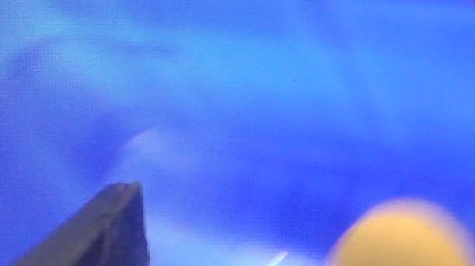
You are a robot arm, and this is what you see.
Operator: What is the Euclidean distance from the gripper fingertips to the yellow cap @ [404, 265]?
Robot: ~5.6 cm.
